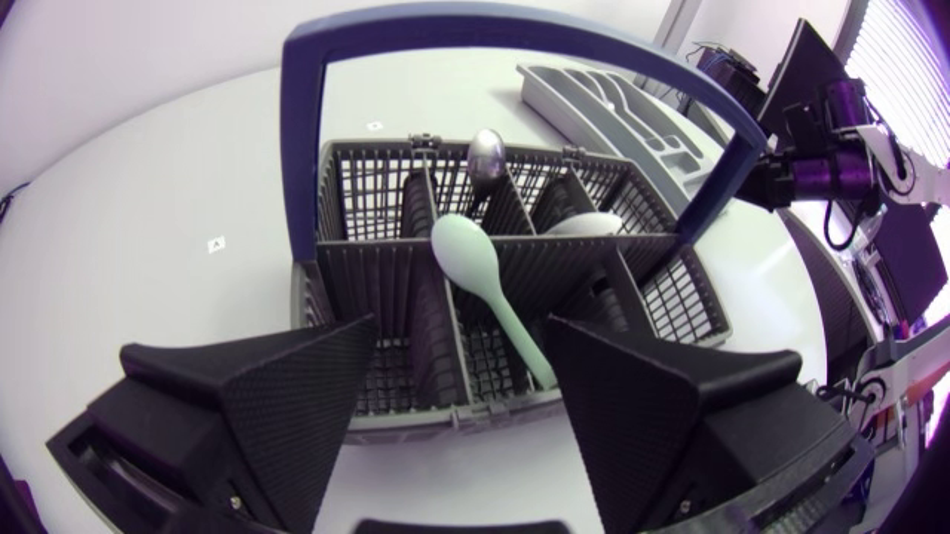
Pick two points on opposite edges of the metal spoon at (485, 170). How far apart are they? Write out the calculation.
Actual size ≈ 4.3 cm
Edge pixels: (485, 198), (487, 130)
Size in the image = √((487 − 485)² + (198 − 130)²) = 68 px
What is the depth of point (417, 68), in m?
0.519
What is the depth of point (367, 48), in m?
0.073
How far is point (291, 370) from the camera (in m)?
0.060
